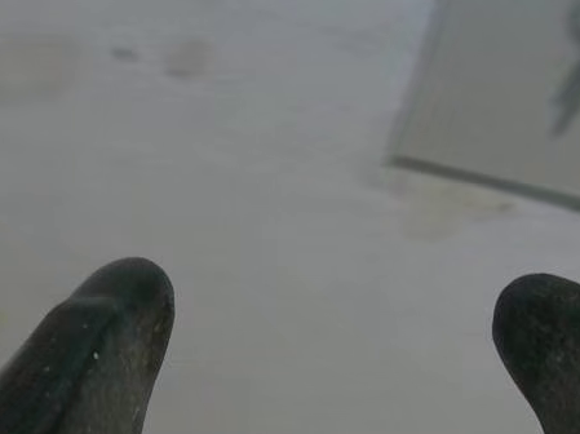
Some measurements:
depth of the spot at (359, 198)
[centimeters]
38.0 cm.
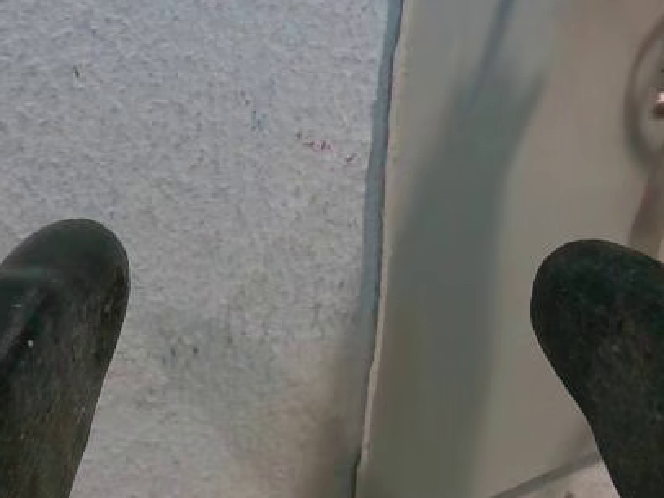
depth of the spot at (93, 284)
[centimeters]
8.3 cm.
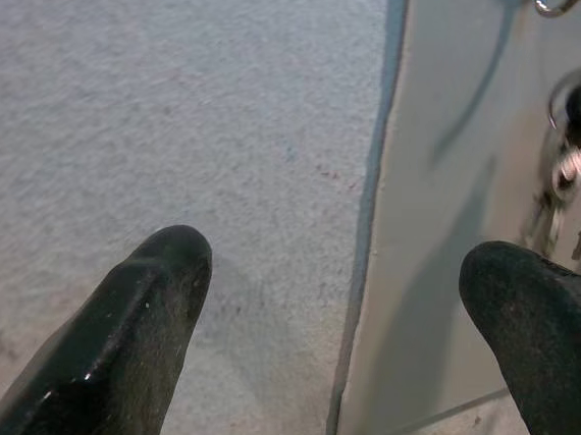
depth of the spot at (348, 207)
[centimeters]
15.0 cm.
